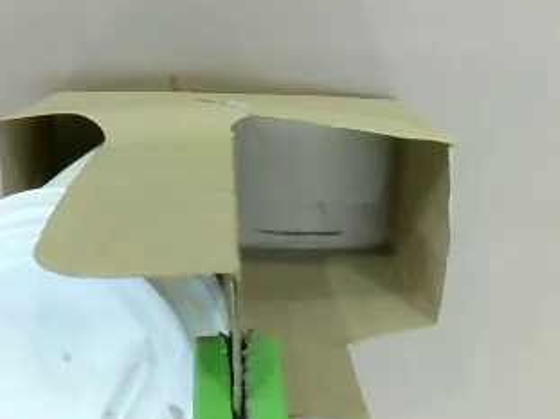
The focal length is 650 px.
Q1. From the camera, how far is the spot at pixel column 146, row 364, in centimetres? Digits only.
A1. 17.1

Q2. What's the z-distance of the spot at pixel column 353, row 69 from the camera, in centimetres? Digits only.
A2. 33.5

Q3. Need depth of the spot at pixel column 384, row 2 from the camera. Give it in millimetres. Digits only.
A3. 326

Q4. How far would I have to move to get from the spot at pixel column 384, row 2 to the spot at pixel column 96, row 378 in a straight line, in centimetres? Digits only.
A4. 24.3

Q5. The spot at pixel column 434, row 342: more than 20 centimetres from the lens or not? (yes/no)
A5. yes

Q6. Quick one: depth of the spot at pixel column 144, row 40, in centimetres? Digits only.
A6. 32.0

